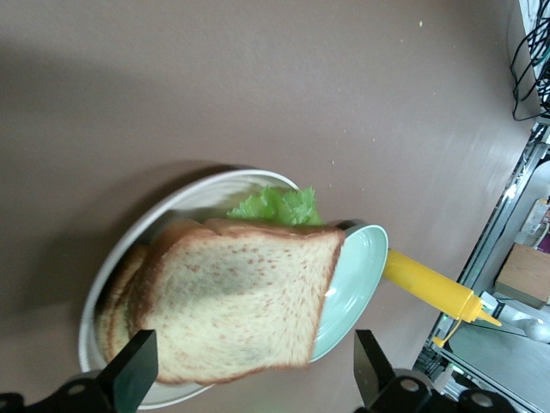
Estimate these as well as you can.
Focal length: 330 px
How far are the tips of the gripper jaws from the mint-green plate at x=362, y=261 in m? -> Around 0.333 m, I'd say.
The slice at x=229, y=292, left or right of the fingertips, and how much in m? -> Around 0.021 m left.
What forward distance along the tool axis separates the fingertips from the slice at x=229, y=292 in m? -> Approx. 0.052 m.
